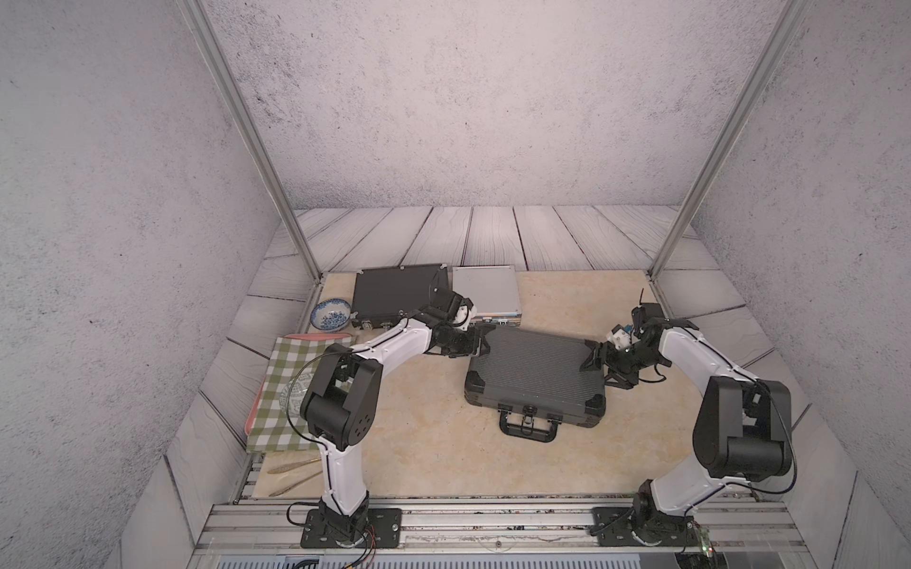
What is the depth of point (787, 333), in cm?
75.9
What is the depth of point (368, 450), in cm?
85.8
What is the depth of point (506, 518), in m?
0.76
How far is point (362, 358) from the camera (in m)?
0.54
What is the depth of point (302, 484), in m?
0.80
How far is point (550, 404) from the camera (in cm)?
83.7
